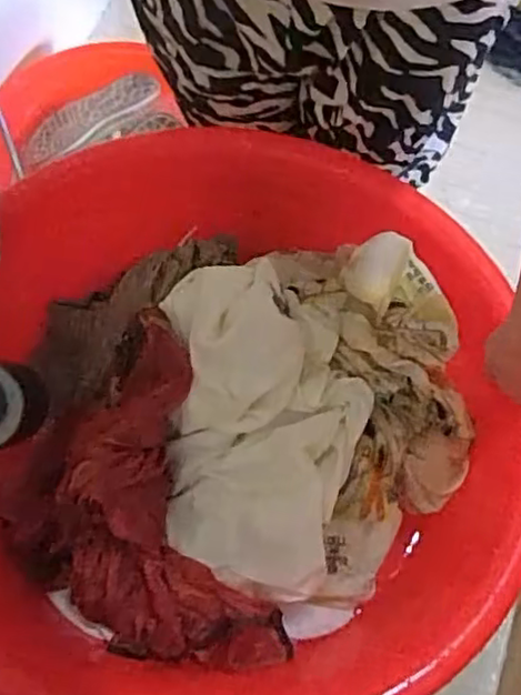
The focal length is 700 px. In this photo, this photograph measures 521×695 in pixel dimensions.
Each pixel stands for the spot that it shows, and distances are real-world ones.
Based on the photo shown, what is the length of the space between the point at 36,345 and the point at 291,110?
14.16 inches

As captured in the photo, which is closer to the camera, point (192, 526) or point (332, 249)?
point (192, 526)

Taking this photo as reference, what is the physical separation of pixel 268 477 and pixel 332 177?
0.311 m

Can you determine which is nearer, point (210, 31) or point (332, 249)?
point (210, 31)

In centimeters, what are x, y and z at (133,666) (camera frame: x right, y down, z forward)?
(-10.2, 25.7, 56.2)

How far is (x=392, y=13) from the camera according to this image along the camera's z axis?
0.567 metres

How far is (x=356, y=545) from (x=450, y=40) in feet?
1.396

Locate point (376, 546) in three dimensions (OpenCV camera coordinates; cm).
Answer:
(9.4, 16.3, 56.9)

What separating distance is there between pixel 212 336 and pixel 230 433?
0.082 meters

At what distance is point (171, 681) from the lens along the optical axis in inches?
22.03

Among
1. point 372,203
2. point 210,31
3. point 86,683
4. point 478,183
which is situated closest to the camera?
point 86,683

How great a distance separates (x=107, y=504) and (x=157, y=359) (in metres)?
0.125

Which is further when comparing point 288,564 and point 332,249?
point 332,249

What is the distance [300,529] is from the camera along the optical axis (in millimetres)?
555

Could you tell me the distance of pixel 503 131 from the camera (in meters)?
1.617

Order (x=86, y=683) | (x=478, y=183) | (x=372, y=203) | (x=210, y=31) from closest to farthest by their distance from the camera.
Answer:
(x=86, y=683), (x=210, y=31), (x=372, y=203), (x=478, y=183)

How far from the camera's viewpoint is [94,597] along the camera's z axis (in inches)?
22.13

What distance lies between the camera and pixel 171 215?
0.731 m

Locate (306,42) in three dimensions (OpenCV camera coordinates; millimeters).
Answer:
(39, -260, 604)

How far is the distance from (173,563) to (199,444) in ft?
0.322

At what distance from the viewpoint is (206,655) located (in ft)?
1.897

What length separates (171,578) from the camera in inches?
22.21

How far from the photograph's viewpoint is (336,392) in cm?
60.5
